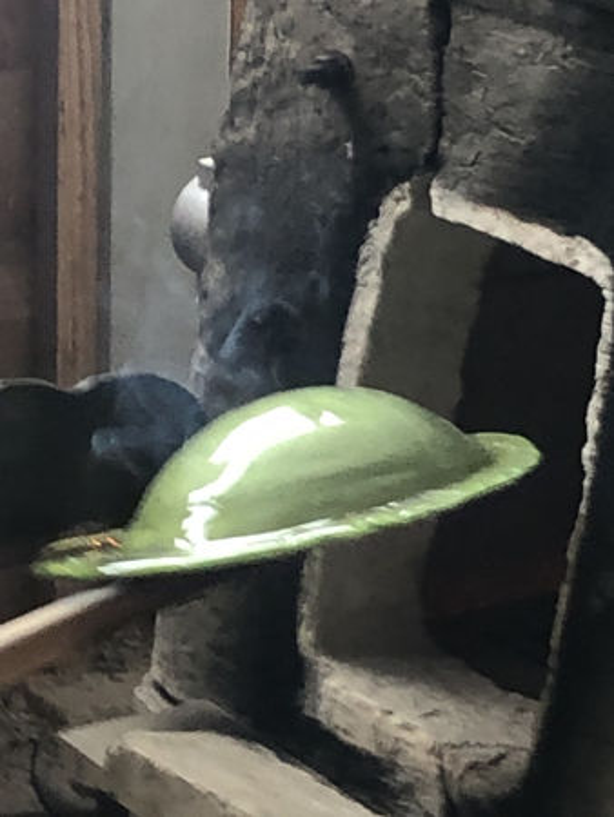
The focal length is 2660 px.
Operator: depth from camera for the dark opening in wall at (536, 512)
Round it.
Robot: Approximately 2.4 meters.
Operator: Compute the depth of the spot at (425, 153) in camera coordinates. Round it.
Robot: The spot at (425, 153) sits about 1.9 meters away.
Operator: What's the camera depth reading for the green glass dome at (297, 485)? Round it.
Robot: The depth is 1.7 meters.
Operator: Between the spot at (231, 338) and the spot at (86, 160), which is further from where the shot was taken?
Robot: The farther one is the spot at (86, 160).
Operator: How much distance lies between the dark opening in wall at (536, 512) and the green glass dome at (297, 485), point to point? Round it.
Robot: Estimated: 0.7 meters.
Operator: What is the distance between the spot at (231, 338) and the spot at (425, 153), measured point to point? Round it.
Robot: Looks like 0.2 meters.
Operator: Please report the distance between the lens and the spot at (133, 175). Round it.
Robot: Depth: 2.8 meters.
